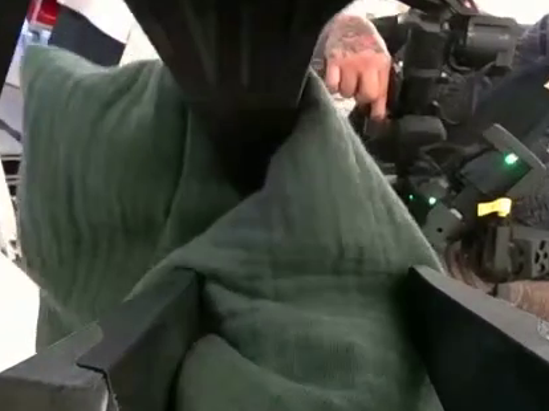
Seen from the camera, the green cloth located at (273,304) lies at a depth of 9.1 centimeters.
